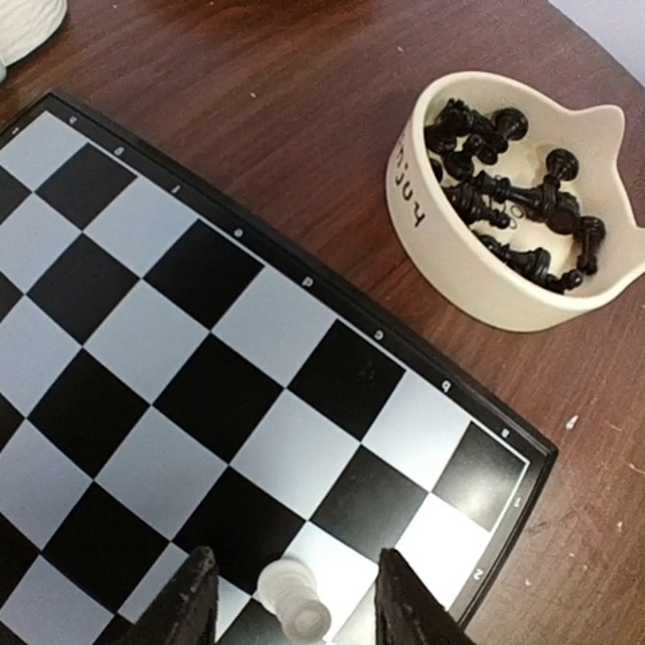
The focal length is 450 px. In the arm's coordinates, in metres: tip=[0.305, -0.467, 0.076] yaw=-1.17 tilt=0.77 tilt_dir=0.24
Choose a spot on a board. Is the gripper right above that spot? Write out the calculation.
Board: pixel (109, 376)
Going straight down, the gripper lands at: (276, 545)
Error right in the picture ≈ -0.057 m
Error up in the picture ≈ 0.052 m
Picture right, in the arm's axes = (cos(yaw), sin(yaw)) = (cos(-1.17), sin(-1.17)) = (0.390, -0.921)
Picture up, in the arm's axes = (-sin(yaw), cos(yaw)) = (0.921, 0.390)
Move = error right · picture right + error up · picture up = -0.057 · (0.390, -0.921) + 0.052 · (0.921, 0.390) = (0.026, 0.073) m
Target = tip + move = (0.305, -0.467) + (0.026, 0.073) = (0.331, -0.394) m
Length of the move = √(0.026² + 0.073²) = 0.077 m
Lined up (within 0.02 m)? 0.077 ≥ 0.02, so no
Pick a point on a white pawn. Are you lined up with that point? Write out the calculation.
White pawn: pixel (285, 585)
Going straight down, the gripper lands at: (276, 545)
Error right in the picture ≈ 0.000 m
Error up in the picture ≈ -0.010 m
Picture right, in the arm's axes = (cos(yaw), sin(yaw)) = (cos(-1.17), sin(-1.17)) = (0.390, -0.921)
Picture up, in the arm's axes = (-sin(yaw), cos(yaw)) = (0.921, 0.390)
Move = error right · picture right + error up · picture up = 0.000 · (0.390, -0.921) + (-0.010) · (0.921, 0.390) = (-0.009, -0.004) m
Target = tip + move = (0.305, -0.467) + (-0.009, -0.004) = (0.296, -0.471) m
Length of the move = √((-0.009)² + (-0.004)²) = 0.010 m
Lined up (within 0.02 m)? 0.010 < 0.02, so yes
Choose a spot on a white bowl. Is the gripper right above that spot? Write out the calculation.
White bowl: pixel (446, 251)
Going straight down, the gripper lands at: (276, 545)
Error right in the picture ≈ 0.063 m
Error up in the picture ≈ 0.106 m
Picture right, in the arm's axes = (cos(yaw), sin(yaw)) = (cos(-1.17), sin(-1.17)) = (0.390, -0.921)
Picture up, in the arm's axes = (-sin(yaw), cos(yaw)) = (0.921, 0.390)
Move = error right · picture right + error up · picture up = 0.063 · (0.390, -0.921) + 0.106 · (0.921, 0.390) = (0.122, -0.017) m
Target = tip + move = (0.305, -0.467) + (0.122, -0.017) = (0.427, -0.484) m
Length of the move = √(0.122² + (-0.017)²) = 0.123 m
Lined up (within 0.02 m)? 0.123 ≥ 0.02, so no
